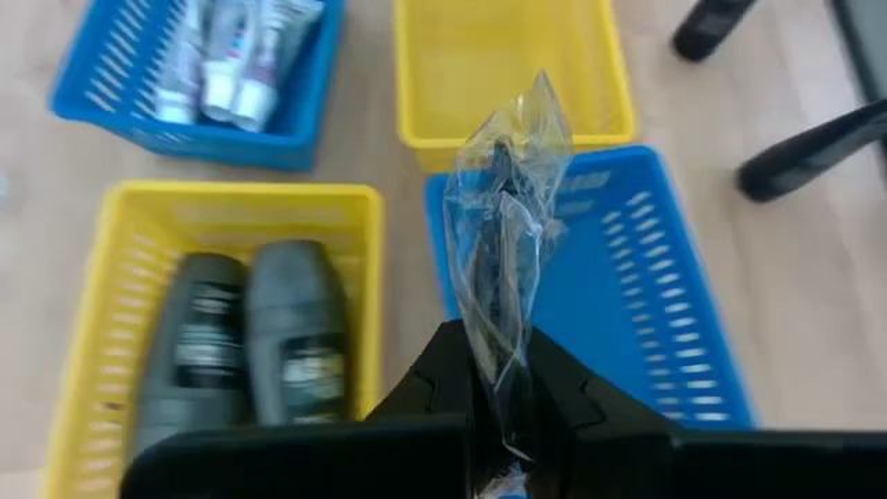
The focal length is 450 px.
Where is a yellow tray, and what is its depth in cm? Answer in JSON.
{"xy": [476, 46], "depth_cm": 28.9}
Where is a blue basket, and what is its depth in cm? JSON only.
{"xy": [624, 309], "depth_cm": 24.2}
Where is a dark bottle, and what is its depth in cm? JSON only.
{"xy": [774, 173], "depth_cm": 25.0}
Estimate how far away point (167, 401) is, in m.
0.174
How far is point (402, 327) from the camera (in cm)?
23.6
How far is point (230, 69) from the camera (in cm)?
24.5
